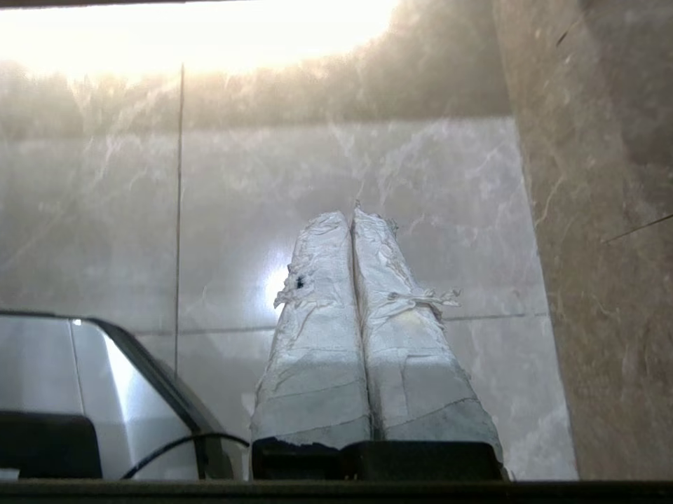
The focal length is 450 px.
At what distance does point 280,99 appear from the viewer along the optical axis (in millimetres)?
761

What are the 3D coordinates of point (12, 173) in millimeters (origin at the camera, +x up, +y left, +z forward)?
(128, 524, 689)

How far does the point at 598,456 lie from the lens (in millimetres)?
623

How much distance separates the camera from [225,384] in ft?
2.114

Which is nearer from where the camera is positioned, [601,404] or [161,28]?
[601,404]

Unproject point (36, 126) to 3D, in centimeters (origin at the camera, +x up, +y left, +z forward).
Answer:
(20.9, 49.9, 71.3)

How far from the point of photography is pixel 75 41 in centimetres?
75.6

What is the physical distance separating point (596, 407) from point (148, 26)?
0.930 metres

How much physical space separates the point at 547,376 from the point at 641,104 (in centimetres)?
39.5

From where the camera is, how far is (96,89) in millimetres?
737

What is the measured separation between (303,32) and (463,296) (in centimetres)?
53.5

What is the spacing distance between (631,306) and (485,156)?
0.335 m

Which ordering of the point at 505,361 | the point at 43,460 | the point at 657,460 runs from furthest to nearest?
the point at 505,361
the point at 657,460
the point at 43,460

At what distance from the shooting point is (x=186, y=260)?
68.0 cm

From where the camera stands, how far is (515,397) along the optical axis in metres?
0.679

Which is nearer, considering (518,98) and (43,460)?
(43,460)

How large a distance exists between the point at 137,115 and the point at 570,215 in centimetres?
69.1

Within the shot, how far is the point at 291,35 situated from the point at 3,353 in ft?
2.176

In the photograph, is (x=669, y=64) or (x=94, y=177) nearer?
(x=669, y=64)

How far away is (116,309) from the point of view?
25.74 inches

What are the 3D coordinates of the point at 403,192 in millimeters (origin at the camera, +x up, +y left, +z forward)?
(98, -107, 740)

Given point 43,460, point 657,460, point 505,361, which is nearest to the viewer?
point 43,460

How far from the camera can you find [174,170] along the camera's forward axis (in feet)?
2.341
